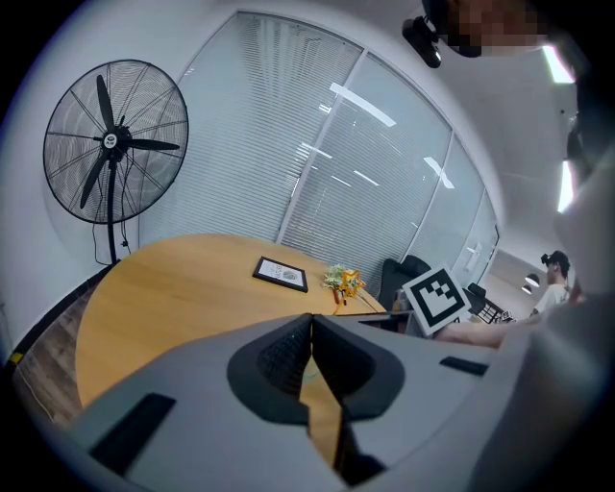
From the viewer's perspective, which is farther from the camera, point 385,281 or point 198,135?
point 385,281

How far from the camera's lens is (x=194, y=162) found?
0.680 m

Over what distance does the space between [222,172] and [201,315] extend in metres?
0.821

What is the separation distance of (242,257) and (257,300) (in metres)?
0.243

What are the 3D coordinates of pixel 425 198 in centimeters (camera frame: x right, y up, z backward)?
(100.8, 40.4, -103.7)

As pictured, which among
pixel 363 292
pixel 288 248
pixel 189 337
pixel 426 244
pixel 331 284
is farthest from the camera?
pixel 426 244

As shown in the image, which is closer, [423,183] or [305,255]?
[305,255]

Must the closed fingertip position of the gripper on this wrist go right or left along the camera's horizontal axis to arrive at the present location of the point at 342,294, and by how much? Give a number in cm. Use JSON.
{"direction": "right", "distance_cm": 13.4}

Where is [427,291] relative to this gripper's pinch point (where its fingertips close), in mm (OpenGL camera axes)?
(126, 0, -25)

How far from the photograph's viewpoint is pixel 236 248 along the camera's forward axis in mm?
606

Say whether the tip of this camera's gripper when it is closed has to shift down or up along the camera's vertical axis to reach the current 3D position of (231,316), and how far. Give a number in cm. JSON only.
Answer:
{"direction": "down", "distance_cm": 11.2}

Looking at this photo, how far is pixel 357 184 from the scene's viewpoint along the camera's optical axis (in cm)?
91.9

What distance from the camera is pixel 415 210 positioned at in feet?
3.483

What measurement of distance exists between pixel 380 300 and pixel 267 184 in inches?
45.70

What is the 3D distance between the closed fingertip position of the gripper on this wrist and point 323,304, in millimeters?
417

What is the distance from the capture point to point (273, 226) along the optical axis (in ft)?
3.021

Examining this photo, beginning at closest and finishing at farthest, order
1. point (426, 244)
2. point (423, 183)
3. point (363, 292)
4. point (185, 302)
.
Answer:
1. point (185, 302)
2. point (363, 292)
3. point (423, 183)
4. point (426, 244)

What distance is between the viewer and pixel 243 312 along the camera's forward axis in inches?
12.52

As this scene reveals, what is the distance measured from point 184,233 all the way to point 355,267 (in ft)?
4.231

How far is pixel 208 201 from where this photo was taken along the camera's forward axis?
781 millimetres

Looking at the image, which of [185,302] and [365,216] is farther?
[365,216]

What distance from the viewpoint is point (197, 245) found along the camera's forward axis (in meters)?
0.482

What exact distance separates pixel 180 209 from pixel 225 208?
0.326 meters

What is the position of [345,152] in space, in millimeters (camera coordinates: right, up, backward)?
(233, 599, -833)

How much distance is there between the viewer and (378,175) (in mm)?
914

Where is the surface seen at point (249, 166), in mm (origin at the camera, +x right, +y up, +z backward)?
(-358, 465, -768)

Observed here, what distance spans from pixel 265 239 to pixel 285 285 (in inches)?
20.33
